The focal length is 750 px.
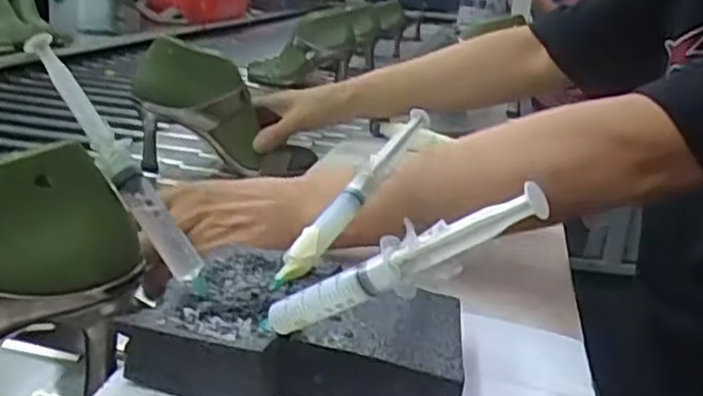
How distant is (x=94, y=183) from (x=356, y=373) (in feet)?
0.561

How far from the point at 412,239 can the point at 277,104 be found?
0.643 m

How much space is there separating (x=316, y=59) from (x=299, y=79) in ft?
0.185

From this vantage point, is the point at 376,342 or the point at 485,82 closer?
the point at 376,342

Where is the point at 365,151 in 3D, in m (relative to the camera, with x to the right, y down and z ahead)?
(0.016, -0.055, 0.892)

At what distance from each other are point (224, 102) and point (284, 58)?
71.3cm

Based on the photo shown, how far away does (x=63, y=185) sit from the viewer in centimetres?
39.4

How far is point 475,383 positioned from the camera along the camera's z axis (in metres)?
0.408

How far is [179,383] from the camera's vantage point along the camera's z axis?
37.2 centimetres

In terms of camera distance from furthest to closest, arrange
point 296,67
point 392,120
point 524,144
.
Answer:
point 296,67 → point 392,120 → point 524,144

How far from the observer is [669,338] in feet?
2.507

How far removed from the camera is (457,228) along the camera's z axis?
12.27 inches

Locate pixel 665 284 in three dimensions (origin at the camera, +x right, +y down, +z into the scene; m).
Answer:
(0.308, 0.085, 0.736)

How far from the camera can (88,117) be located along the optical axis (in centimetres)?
40.8

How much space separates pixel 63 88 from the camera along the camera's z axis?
0.403 m

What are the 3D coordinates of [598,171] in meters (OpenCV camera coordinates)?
(0.163, -0.017, 0.497)

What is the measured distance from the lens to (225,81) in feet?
2.981

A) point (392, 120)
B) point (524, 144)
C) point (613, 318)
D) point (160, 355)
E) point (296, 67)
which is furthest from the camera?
point (296, 67)

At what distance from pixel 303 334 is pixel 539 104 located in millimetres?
704

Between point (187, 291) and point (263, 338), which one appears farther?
point (187, 291)

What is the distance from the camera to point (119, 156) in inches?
16.00

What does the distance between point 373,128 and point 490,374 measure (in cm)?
59.0

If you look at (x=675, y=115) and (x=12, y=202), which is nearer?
(x=12, y=202)
